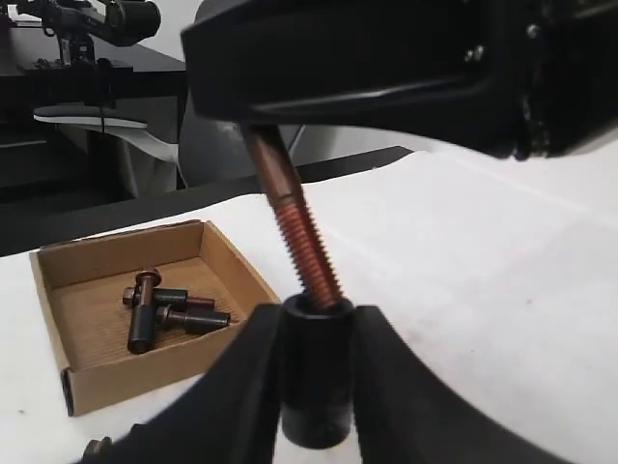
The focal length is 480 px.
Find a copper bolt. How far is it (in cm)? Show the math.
Position in the image: (301, 253)
Opposite edges: (257, 127), (331, 306)
Size in pixels = √((331 - 257)² + (306 - 127)²) = 194 px
True size ≈ 4.7 cm
Depth = focal length · true size / size in pixels = 480 · 4.7 / 194 = 11.6 cm
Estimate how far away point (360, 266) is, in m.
0.51
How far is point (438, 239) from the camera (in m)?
0.58
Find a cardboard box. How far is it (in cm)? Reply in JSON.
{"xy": [51, 266], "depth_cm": 41.4}
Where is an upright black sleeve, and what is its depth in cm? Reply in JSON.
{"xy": [314, 411], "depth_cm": 10.8}
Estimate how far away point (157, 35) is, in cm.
159.3
